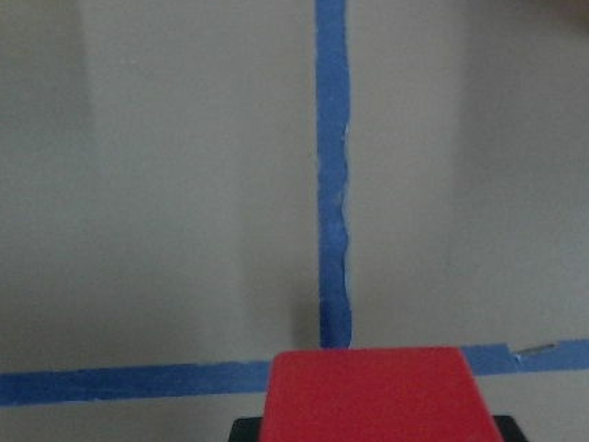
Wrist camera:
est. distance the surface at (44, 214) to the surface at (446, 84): 12.0 cm
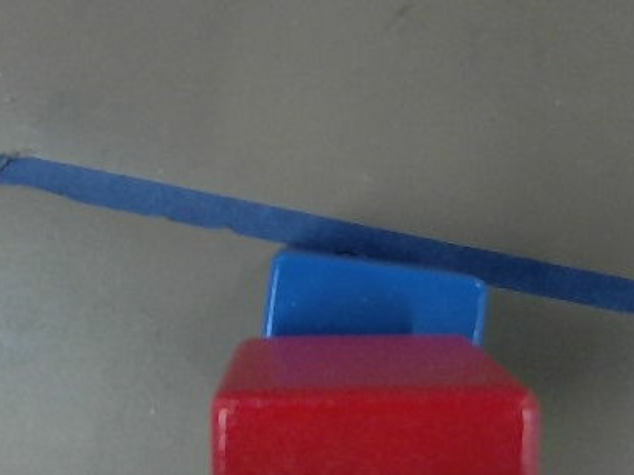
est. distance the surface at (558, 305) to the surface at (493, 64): 7.2 cm
